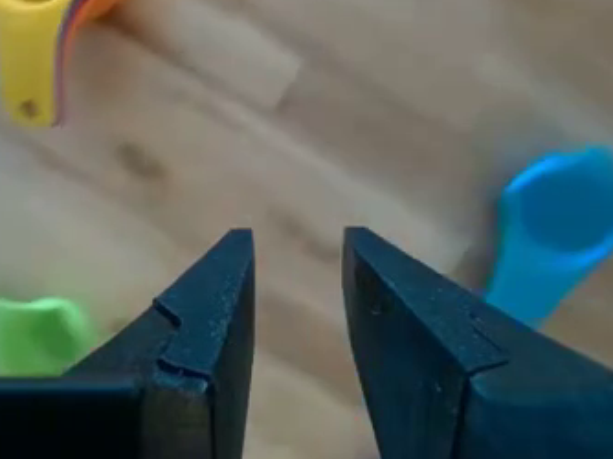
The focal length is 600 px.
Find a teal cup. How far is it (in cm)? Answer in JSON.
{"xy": [557, 230], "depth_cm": 32.4}
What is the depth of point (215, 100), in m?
0.372
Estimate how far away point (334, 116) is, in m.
0.362
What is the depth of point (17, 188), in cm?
40.0
